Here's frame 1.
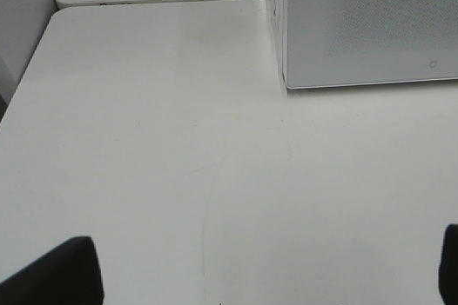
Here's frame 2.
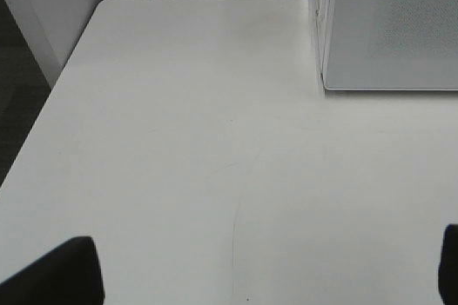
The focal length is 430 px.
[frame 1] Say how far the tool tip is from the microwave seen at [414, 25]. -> I'd put it at 43.6 cm.
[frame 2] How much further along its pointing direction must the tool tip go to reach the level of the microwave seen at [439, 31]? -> Around 37.1 cm to go.
